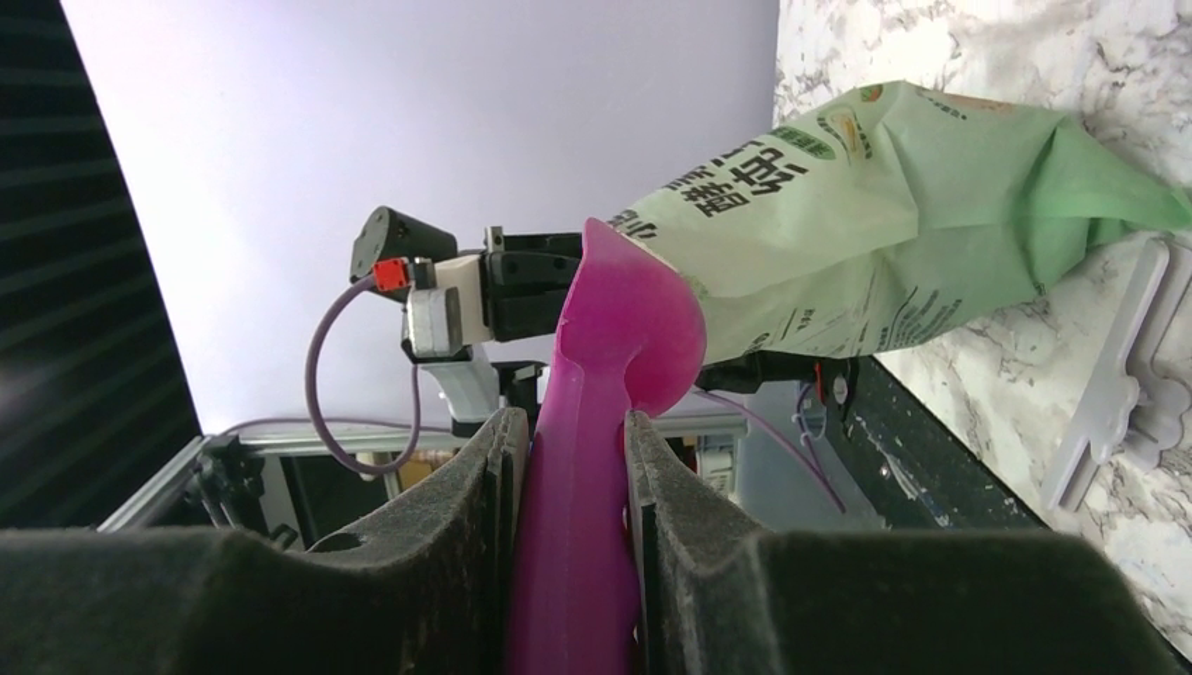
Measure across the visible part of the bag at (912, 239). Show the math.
Actual size ≈ 13.6 cm
Edge pixels: (847, 95), (952, 326)
Size in pixels = √((952 − 847)² + (326 − 95)²) = 254 px
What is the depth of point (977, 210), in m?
0.280
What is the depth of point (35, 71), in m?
1.854
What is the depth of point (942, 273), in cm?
29.6
